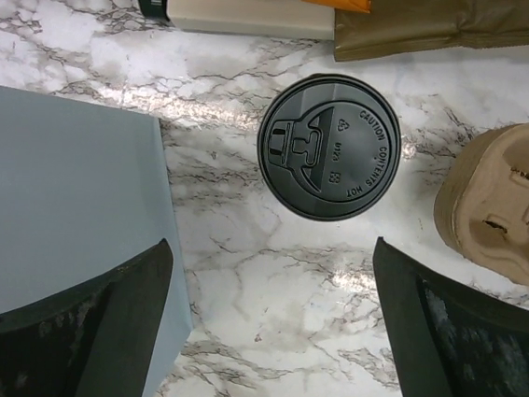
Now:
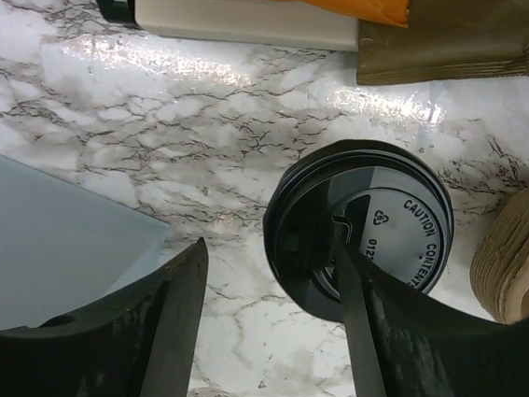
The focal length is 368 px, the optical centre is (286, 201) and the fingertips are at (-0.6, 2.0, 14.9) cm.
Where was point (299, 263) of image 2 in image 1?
[282, 162]
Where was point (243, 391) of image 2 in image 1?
[241, 345]
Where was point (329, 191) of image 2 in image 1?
[303, 101]
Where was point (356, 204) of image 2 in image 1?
[325, 115]
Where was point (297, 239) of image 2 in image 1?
[281, 141]
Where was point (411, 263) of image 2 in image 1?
[368, 163]
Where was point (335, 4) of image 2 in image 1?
out of view
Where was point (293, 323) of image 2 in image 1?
[286, 276]
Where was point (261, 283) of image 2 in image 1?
[259, 237]
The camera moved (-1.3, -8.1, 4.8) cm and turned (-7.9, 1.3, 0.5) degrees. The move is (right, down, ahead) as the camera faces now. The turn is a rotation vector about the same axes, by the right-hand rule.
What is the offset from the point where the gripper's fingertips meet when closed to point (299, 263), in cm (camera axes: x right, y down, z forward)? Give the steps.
In image 1: (282, 162)
Lens distortion: small
Corrected for the turn = (282, 162) rotated by (7.9, -1.3, -0.5) degrees = (273, 110)
Shift in y = 110 - 263 = -153 px
Pixels from centre = 110 - 201 = -91 px
Depth = (focal length · move down - pixels from centre · move ahead) / shift = (368 · (-8.1) - (-91) · 4.8) / (-153) = (-2980.8 - (-436.8)) / (-153) = -2544 / (-153) = 16.6 cm
Right of the camera = (x - centre x) · depth / focal length = (299 - 286) · 16.6 / 368 = 0.6 cm
Down from the camera = (y - centre y) · depth / focal length = (263 - 201) · 16.6 / 368 = 2.8 cm
From the fingertips = (right, down, depth) - fingertips = (0.6, 2.8, 16.6) - (-0.6, 2.0, 14.9) = (1.2, 0.8, 1.7) cm
Between the fingers? no
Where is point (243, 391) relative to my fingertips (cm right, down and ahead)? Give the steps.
In image 1: (241, 345)
Lens distortion: small
Corrected for the turn = (241, 345) rotated by (7.9, -1.3, -0.5) degrees = (236, 290)
Shift in y = 290 - 391 = -101 px
Pixels from centre = 290 - 201 = 89 px
Depth = (focal length · move down - pixels from centre · move ahead) / shift = (368 · (-8.1) - 89 · 4.8) / (-101) = (-2980.8 - 427.2) / (-101) = -3408 / (-101) = 33.7 cm
Right of the camera ≈ -3.9 cm
Down from the camera ≈ 17.5 cm
From the fingertips = (right, down, depth) - fingertips = (-3.9, 17.5, 33.7) - (-0.6, 2.0, 14.9) = (-3.3, 15.5, 18.8) cm
Between the fingers? no
